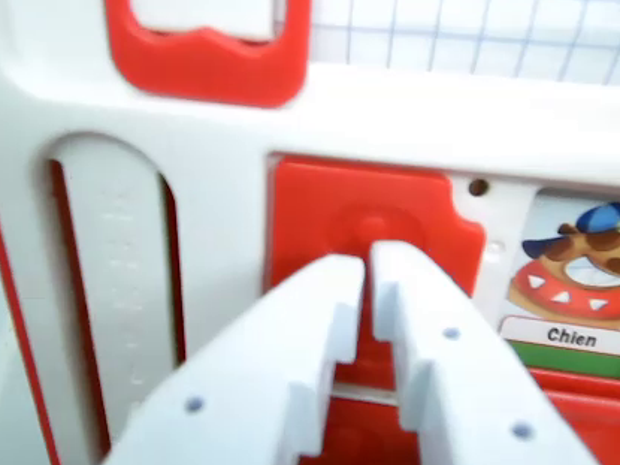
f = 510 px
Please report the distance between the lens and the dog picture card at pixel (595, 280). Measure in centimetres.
7.3 cm

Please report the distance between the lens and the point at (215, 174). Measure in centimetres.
6.7 cm

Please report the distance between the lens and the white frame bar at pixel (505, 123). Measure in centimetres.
5.9 cm

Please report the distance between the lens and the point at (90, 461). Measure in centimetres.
10.0 cm

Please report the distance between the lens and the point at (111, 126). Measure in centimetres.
6.6 cm

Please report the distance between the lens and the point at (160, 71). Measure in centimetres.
6.2 cm

